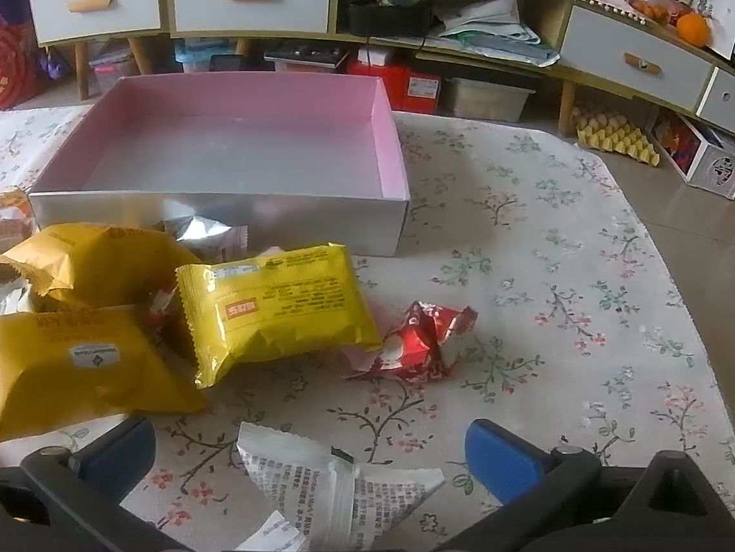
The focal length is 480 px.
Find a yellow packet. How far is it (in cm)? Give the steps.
Location: (284, 304)
Opposite edges: (189, 327), (361, 295)
Span in the image = sqrt((361 - 189)**2 + (327 - 295)**2) = 175 px
Physical span ~ 8.2 cm
Depth = focal length * physical span / span in the image = 480 * 8.2 / 175 = 22.5 cm
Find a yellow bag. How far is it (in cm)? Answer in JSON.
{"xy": [84, 267], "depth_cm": 20.4}
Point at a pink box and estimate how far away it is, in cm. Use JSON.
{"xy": [298, 159], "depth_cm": 37.9}
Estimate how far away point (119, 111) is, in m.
0.396
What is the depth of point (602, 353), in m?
0.267
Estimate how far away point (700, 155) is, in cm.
98.9
